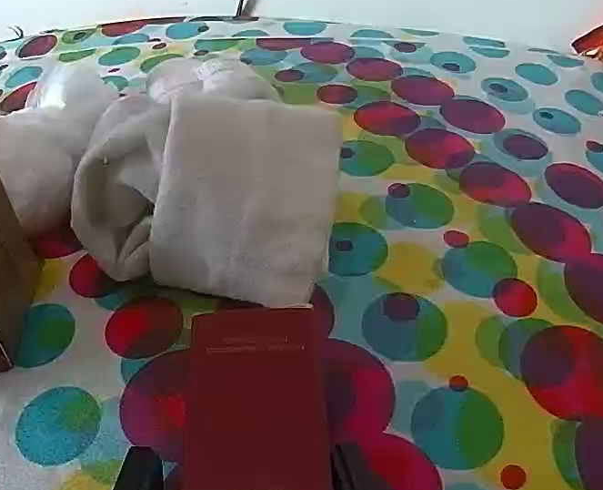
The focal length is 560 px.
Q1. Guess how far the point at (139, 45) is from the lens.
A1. About 31.0 centimeters

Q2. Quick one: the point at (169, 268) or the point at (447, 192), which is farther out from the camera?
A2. The point at (447, 192)

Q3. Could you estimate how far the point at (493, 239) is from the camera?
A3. About 18.3 centimeters

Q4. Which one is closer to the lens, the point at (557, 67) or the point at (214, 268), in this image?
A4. The point at (214, 268)

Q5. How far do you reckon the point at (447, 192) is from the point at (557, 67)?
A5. About 14.9 centimeters

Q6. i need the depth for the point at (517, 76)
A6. About 27.5 centimeters

